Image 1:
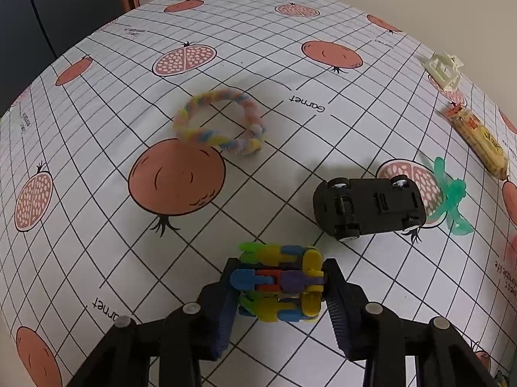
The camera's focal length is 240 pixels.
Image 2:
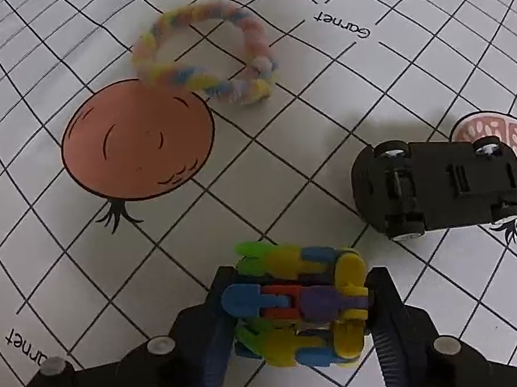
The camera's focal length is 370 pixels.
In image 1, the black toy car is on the right.
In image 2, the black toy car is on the right.
